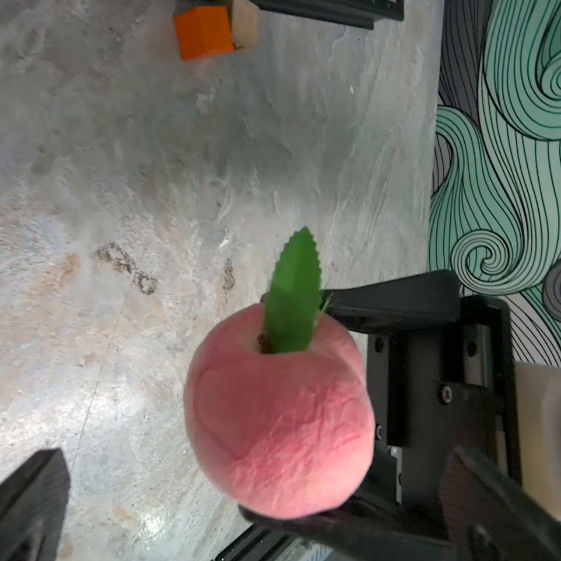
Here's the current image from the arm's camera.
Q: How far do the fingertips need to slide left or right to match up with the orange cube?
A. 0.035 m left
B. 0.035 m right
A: A. 0.035 m left
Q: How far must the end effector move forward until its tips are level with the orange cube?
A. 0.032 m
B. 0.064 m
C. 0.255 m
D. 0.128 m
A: C. 0.255 m
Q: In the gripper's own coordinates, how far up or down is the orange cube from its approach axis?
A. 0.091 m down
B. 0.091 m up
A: B. 0.091 m up
